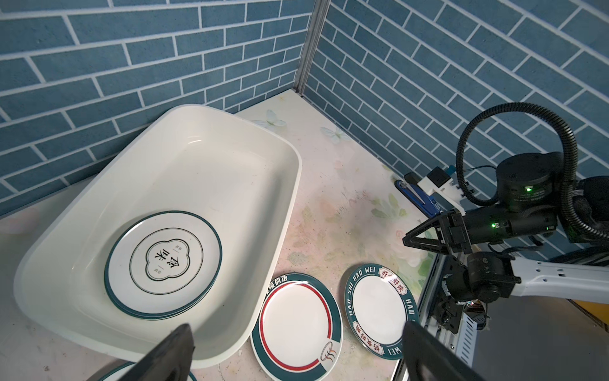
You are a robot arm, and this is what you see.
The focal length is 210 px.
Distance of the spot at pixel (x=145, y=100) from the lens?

17.8 inches

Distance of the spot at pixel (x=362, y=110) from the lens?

30.4 inches

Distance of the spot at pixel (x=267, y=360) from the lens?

14.4 inches

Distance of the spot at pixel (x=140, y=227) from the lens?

15.6 inches

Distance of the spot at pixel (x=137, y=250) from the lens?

15.0 inches

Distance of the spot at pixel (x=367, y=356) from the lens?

16.8 inches

